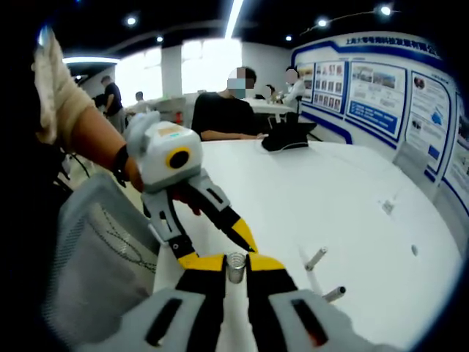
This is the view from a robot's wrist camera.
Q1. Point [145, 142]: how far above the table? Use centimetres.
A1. 18.9

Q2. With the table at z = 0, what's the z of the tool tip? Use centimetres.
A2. 11.0

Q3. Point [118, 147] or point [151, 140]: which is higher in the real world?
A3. point [151, 140]

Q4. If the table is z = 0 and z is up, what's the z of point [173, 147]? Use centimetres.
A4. 18.2

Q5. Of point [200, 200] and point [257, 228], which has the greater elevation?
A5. point [200, 200]

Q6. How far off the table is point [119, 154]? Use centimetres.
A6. 15.4

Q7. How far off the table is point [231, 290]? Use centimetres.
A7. 0.0

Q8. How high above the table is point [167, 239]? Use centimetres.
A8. 10.5

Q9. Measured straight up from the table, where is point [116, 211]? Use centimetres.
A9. 8.7

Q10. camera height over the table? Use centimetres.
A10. 23.2

